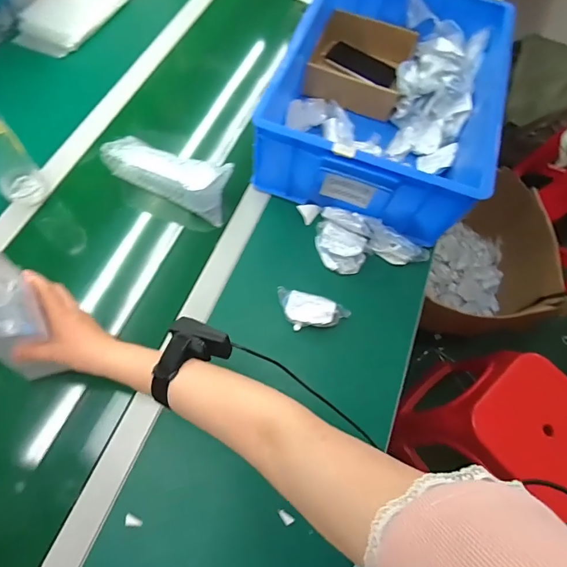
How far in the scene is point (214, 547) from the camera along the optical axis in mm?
505

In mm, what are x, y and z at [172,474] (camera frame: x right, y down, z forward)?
(-146, 245, 518)

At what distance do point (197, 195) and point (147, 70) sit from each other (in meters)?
0.356

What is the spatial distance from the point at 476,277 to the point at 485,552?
127.1 centimetres

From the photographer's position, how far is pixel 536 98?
1.384 metres

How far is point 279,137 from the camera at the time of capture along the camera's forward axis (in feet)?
1.812

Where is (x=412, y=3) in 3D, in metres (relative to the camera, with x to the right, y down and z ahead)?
(0.238, -0.520, 0.701)

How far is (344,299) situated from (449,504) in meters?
0.482

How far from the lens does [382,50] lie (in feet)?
2.673

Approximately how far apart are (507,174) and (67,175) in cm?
123.9

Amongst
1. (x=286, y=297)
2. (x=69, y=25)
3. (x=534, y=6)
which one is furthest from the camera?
(x=534, y=6)

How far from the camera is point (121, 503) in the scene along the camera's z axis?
48.6 cm

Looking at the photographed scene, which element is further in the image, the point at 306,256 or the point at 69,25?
the point at 69,25

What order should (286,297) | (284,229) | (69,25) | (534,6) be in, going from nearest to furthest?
(286,297) → (284,229) → (69,25) → (534,6)

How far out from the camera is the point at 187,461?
529 mm

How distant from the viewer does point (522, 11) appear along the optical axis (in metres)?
1.320

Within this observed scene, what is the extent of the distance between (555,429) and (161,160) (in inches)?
38.19

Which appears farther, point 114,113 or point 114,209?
point 114,209

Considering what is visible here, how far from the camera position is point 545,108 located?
4.585 ft

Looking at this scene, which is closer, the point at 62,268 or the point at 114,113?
the point at 114,113

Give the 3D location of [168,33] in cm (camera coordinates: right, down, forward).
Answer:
(-25.4, -55.3, 81.0)

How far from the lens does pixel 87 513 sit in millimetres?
476

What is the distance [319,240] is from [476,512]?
0.480 metres
